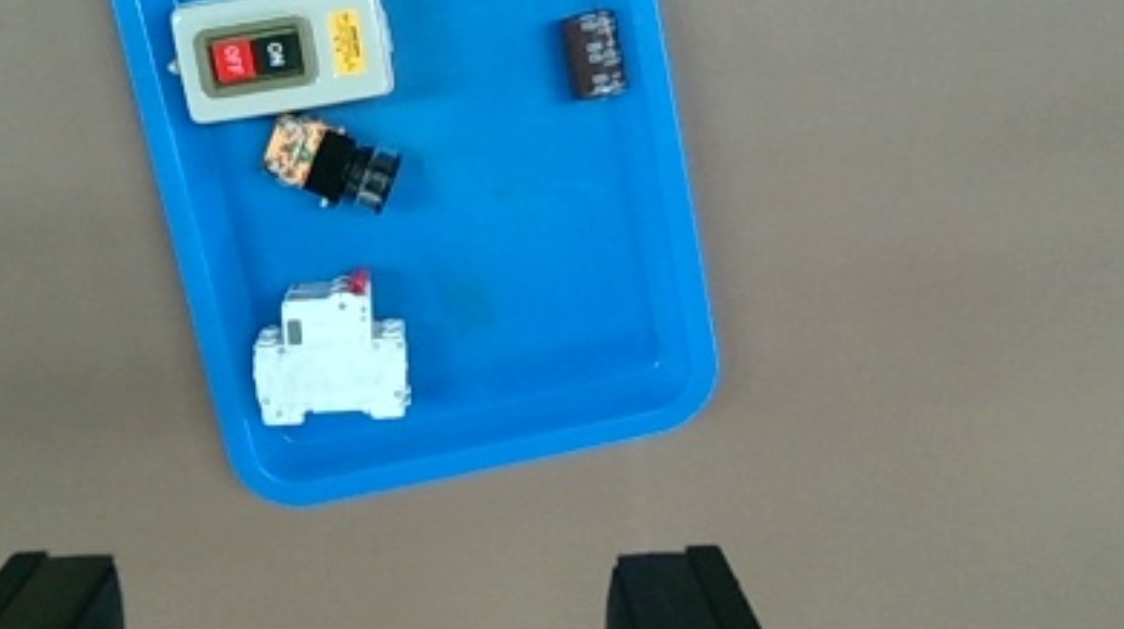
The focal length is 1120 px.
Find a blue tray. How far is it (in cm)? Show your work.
Position in the image: (533, 251)
Edge pixels: (164, 207), (670, 99)
Apparent size = √((670 - 164)² + (207 - 99)²) = 517 px
Physical size ≈ 26.2 cm
Distance = focal length × physical size / apparent size = 1120 × 26.2 / 517 = 56.8 cm
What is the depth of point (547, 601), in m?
0.644
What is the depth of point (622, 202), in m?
0.598
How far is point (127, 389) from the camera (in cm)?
61.2
